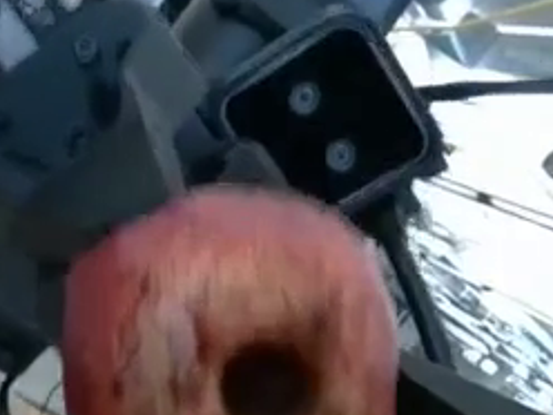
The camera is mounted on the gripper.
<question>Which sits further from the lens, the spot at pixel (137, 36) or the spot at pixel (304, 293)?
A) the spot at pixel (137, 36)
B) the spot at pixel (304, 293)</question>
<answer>A) the spot at pixel (137, 36)</answer>
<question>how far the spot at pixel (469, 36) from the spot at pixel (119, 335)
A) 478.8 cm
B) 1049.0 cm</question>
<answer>A) 478.8 cm</answer>
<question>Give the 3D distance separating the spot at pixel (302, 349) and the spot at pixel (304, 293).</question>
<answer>0.6 cm</answer>
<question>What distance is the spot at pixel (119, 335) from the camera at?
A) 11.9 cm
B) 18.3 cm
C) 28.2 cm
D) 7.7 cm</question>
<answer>D) 7.7 cm</answer>
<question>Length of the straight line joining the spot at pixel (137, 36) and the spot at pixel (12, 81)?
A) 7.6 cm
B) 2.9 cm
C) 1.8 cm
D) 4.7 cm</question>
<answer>B) 2.9 cm</answer>
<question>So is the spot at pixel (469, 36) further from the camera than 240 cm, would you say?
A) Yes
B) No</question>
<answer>A) Yes</answer>
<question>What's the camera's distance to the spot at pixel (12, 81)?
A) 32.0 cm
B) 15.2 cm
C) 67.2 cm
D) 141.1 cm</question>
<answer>B) 15.2 cm</answer>
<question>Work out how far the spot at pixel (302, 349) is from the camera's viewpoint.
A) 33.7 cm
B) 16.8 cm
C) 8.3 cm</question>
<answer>C) 8.3 cm</answer>
